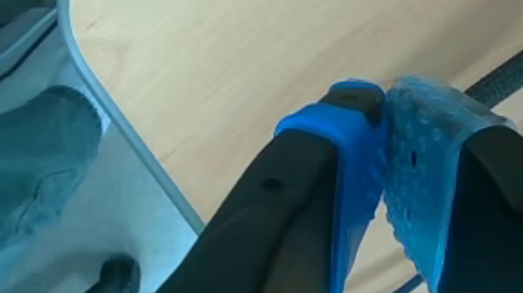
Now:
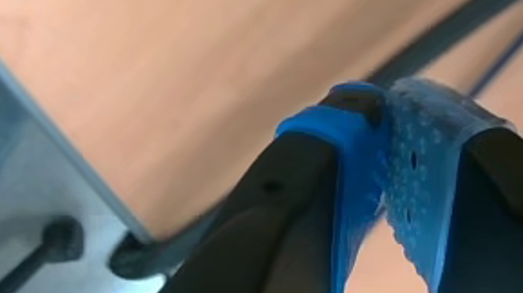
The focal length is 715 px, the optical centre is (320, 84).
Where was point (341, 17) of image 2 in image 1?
[420, 50]
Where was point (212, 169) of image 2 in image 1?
hidden
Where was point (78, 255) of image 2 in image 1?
out of view
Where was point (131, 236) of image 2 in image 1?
hidden
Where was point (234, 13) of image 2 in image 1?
[319, 44]
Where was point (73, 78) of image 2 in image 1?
[165, 101]
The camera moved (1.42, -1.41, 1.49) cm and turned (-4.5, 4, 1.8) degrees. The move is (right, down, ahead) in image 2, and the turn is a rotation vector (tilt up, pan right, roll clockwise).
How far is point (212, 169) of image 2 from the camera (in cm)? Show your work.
Same point in image 1: hidden, so can't triangulate
Depth by eye ≈ 35.2 cm
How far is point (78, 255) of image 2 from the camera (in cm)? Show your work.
Same point in image 1: out of view, so can't triangulate
Depth by eye ≈ 107.5 cm
